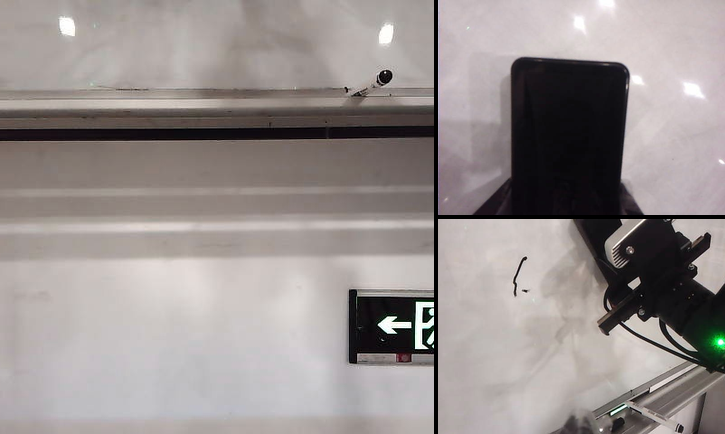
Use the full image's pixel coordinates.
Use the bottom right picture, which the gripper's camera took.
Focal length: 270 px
[request] Distance between end-effector fingertips and the whiteboard at [479, 369] in inches? Just the number.
[reply] 10.9
[request] The gripper must shift which way to line up with the stroke at [518, 276], left or right?
[reply] left
[request] how far forward along the gripper's axis is the stroke at [518, 276] relative to the finger tips
I need it in inches. Just the number.
[reply] 9.4
